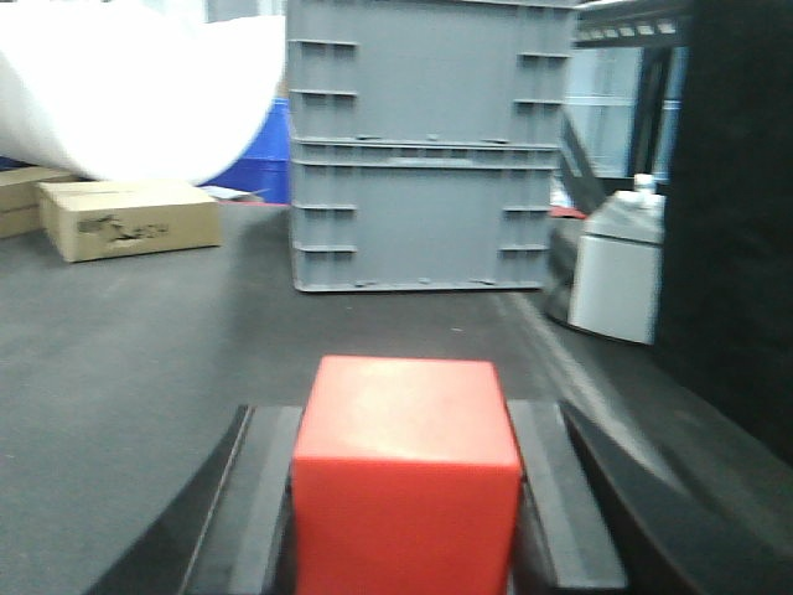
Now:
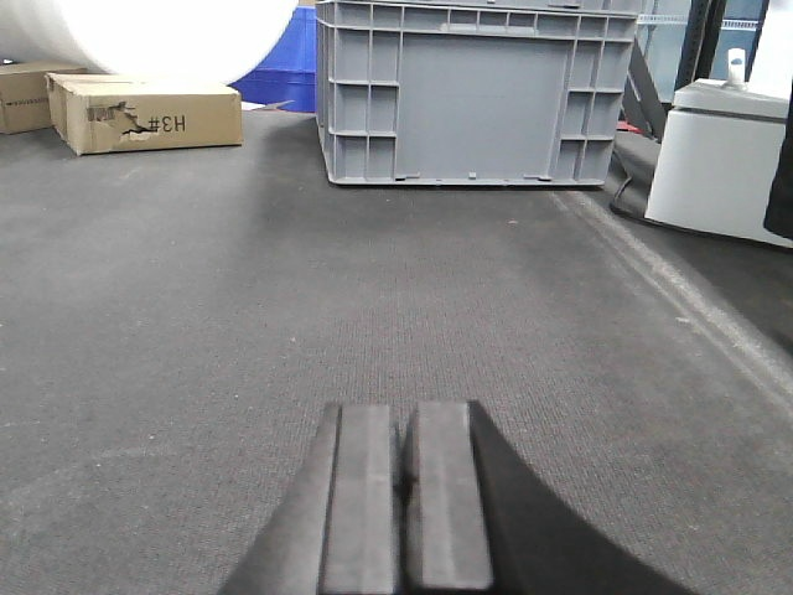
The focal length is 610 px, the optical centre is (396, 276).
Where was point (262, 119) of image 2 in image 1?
[239, 213]
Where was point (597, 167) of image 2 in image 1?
[534, 272]
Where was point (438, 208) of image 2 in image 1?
[392, 315]
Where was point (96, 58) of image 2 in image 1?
[83, 166]
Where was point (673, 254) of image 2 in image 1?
[590, 362]
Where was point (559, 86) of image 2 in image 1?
[495, 206]
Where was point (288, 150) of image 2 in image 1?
[261, 250]
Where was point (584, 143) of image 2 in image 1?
[520, 252]
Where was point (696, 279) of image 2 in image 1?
[605, 389]
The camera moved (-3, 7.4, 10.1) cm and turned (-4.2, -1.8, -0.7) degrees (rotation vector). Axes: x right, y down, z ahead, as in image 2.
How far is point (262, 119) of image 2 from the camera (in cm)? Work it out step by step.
In image 1: (239, 213)
Lens distortion: small
With the camera's turn undone = (239, 213) rotated by (4.2, 1.8, 0.7) degrees = (259, 166)
Parallax in y = 166 − 119 = 47 px
Pixels from centre = 166 − 276 = -110 px
Depth = (focal length × move down − pixels from centre × move ahead) ÷ parallax = (610 × 7.4 − (-110) × 10.1) ÷ 47 = (4514 − (-1111)) ÷ 47 = 5625 ÷ 47 = 119.7 cm
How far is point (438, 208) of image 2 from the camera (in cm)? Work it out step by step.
In image 1: (392, 315)
Lens distortion: small
With the camera's turn undone = (392, 315) rotated by (4.2, 1.8, 0.7) degrees = (411, 270)
Parallax in y = 270 − 208 = 62 px
Pixels from centre = 270 − 276 = -6 px
Depth = (focal length × move down − pixels from centre × move ahead) ÷ parallax = (610 × 7.4 − (-6) × 10.1) ÷ 62 = (4514 − (-60.6)) ÷ 62 = 4574.6 ÷ 62 = 73.8 cm
